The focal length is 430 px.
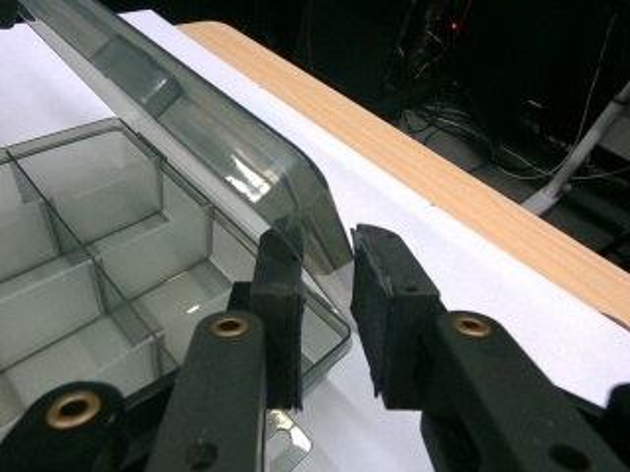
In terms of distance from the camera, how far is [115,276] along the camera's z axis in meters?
0.195

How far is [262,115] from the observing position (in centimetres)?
37.0

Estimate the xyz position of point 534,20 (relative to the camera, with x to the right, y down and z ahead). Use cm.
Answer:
(78.1, -77.0, 156.1)

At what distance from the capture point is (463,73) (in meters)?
1.835

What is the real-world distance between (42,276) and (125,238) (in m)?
0.047

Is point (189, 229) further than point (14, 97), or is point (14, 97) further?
point (14, 97)

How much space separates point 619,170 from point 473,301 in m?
1.548

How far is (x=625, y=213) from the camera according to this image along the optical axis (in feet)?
5.278

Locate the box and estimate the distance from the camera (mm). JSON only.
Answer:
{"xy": [22, 256], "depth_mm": 207}

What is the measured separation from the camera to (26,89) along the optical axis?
328 millimetres

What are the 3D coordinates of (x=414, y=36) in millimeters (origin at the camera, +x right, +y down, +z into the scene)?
(370, -748, 1616)

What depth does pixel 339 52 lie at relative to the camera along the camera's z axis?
1509 millimetres

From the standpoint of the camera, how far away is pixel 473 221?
359mm

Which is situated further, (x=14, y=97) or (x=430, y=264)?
(x=14, y=97)

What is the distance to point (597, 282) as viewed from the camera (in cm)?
33.6

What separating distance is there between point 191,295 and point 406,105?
1699 mm

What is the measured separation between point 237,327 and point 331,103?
41.4 centimetres

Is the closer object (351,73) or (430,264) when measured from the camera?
(430,264)
